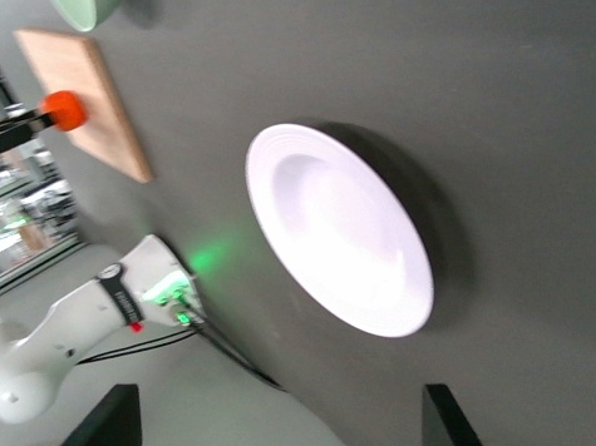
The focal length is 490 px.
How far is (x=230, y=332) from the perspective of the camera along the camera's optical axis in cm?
97.5

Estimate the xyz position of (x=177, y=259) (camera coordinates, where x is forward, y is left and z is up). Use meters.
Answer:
(0.966, 0.239, -0.074)

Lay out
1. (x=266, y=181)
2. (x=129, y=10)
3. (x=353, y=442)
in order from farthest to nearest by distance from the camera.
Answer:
(x=353, y=442) → (x=129, y=10) → (x=266, y=181)

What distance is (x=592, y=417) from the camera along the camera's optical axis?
1.172 feet

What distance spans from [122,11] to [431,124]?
42.6 cm

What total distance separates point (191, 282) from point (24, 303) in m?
0.67

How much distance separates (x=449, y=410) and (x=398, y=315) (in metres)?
0.29

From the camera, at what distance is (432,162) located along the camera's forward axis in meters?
0.34

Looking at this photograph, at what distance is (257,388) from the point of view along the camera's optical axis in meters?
0.92

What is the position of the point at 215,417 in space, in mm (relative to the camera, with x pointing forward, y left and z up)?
(895, 154, -362)

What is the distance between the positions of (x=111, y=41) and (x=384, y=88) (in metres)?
0.45

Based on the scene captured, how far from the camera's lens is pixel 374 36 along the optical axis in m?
0.32

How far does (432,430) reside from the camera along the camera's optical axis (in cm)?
13.5

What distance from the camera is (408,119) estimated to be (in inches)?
13.34

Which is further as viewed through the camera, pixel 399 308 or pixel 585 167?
pixel 399 308

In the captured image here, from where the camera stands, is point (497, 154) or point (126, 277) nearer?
point (497, 154)

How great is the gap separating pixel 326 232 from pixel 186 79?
23.7cm

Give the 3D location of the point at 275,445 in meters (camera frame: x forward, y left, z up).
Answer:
(0.824, 0.039, -0.382)

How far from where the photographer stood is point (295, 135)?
0.39 m

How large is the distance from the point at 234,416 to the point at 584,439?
0.64m

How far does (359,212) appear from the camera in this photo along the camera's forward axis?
42.6 cm

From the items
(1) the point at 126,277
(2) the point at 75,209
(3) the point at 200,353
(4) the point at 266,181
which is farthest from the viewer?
(2) the point at 75,209
